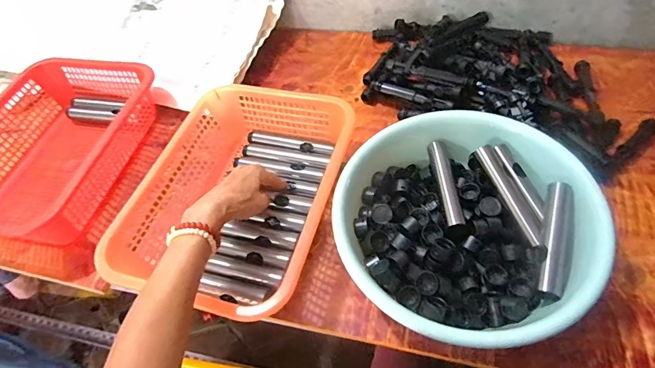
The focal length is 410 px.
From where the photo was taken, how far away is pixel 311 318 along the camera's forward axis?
509 mm

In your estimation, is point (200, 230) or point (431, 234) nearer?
point (200, 230)

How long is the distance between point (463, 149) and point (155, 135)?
0.521 meters

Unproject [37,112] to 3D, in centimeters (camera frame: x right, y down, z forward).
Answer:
(-52.0, -12.8, 75.5)

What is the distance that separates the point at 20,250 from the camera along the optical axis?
62.7cm

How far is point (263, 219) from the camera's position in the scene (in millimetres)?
545

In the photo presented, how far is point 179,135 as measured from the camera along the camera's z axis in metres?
0.604

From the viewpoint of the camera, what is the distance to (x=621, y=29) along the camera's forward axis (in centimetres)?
70.4

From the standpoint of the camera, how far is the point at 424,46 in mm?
694

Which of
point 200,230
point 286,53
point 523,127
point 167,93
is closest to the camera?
point 200,230

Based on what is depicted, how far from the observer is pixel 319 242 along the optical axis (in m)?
0.562

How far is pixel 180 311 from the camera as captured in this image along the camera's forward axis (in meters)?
0.371

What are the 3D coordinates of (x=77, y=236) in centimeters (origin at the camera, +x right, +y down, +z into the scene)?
(-36.2, 7.7, 60.7)

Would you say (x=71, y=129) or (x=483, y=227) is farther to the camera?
(x=71, y=129)

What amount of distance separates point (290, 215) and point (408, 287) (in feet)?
0.597

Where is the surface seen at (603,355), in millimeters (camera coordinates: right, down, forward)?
(307, 191, 438)

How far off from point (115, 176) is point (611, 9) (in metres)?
0.881

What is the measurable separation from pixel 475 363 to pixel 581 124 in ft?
1.285

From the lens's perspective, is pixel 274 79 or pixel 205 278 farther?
pixel 274 79

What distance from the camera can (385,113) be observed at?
69.0cm

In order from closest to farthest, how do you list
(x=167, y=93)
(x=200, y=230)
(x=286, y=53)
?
(x=200, y=230)
(x=167, y=93)
(x=286, y=53)

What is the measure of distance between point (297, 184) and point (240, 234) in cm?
11.2

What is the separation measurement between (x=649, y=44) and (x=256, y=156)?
2.377 feet
